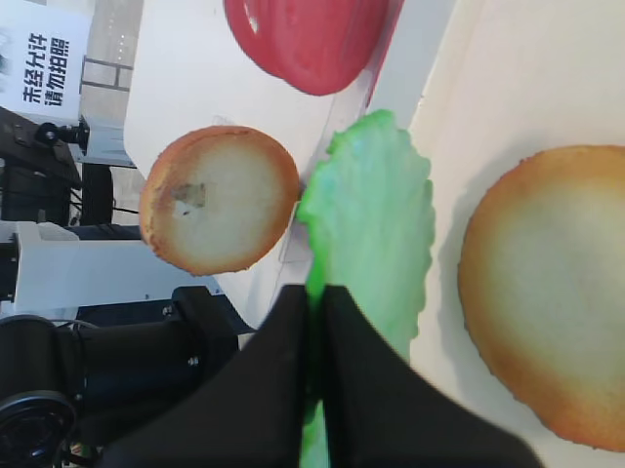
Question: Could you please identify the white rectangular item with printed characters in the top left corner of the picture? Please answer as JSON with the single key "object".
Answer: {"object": "sign"}

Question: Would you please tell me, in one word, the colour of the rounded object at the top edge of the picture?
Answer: Red

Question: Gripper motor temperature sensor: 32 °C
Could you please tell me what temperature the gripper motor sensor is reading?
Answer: The gripper motor temperature sensor reads 32 °C.

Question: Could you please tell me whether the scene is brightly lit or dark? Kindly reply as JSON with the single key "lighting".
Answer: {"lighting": "bright"}

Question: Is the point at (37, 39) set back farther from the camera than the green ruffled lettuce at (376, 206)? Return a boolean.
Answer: true

